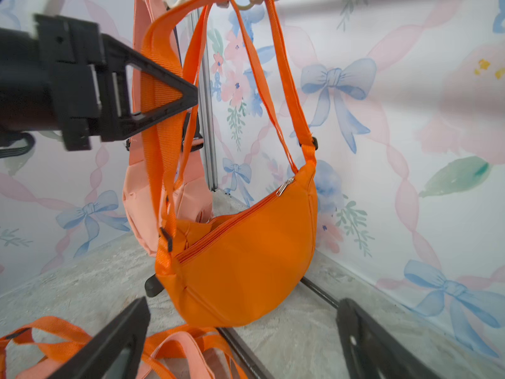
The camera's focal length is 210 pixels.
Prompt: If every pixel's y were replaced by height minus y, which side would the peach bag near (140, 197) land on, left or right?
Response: left

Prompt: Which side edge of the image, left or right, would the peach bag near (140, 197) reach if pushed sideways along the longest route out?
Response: right

